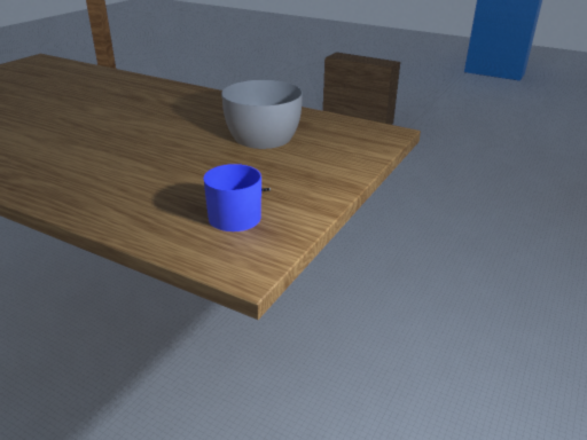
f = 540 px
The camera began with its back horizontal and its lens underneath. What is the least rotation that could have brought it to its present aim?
58 degrees

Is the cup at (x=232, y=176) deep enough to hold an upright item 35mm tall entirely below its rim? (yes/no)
Yes

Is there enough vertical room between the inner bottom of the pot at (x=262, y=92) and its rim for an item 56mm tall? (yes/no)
Yes

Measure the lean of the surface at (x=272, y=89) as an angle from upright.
2 degrees

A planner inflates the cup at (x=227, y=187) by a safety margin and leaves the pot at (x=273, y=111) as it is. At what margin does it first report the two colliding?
208mm

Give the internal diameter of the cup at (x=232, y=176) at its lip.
87mm

